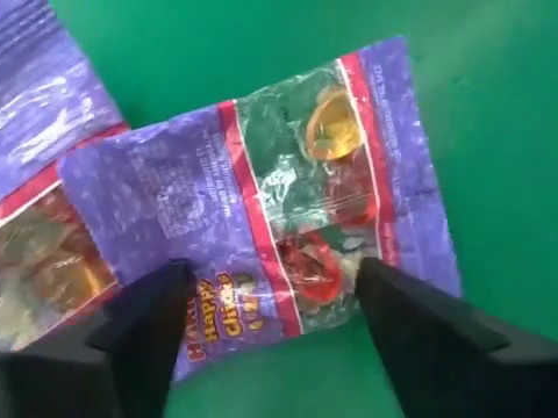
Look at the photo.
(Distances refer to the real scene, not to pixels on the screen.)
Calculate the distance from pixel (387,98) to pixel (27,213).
~9.7 centimetres
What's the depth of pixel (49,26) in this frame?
~9.1 centimetres
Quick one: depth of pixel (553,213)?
~11.3 centimetres
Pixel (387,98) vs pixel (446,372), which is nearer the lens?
Pixel (446,372)
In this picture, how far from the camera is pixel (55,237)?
~9.2 centimetres
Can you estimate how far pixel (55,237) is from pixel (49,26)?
~5.4 centimetres
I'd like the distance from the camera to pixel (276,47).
~11.0 centimetres
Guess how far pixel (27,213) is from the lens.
~9.0 centimetres
